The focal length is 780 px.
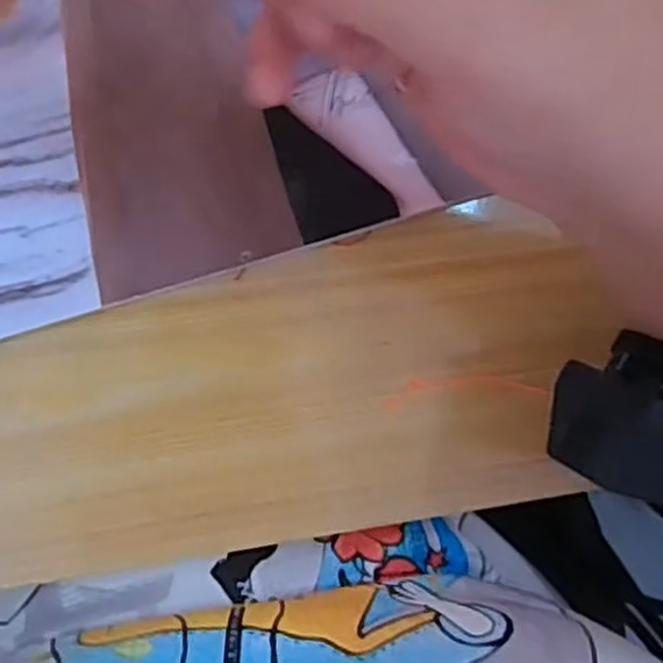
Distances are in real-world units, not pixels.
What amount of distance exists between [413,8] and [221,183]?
0.412 feet

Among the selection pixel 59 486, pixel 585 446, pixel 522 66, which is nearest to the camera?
pixel 522 66

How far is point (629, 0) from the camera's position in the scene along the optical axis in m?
0.158

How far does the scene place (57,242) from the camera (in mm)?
255

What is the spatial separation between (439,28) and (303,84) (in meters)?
0.128

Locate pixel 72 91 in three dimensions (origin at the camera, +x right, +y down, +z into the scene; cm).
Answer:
(-9.1, -8.4, 25.6)

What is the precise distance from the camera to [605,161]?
16.7cm

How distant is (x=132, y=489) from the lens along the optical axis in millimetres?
269

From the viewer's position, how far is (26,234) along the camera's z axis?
25.3cm

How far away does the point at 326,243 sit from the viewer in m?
0.276

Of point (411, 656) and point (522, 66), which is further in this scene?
point (411, 656)

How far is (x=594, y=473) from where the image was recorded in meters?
0.234

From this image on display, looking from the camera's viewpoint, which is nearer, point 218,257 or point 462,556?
point 218,257

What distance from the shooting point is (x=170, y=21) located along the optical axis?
261 mm

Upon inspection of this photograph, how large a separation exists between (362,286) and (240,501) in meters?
0.087

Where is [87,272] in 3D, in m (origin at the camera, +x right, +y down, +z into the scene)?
(-0.083, -0.020, 0.257)

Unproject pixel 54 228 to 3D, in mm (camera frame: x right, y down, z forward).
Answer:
(-95, -36, 255)

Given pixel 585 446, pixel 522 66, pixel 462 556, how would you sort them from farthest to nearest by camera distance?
1. pixel 462 556
2. pixel 585 446
3. pixel 522 66

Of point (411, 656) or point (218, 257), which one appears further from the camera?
point (218, 257)

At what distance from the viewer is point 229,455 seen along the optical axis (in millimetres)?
277

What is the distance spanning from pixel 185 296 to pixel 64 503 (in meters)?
0.080

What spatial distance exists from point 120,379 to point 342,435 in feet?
0.264

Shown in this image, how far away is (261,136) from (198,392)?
92mm
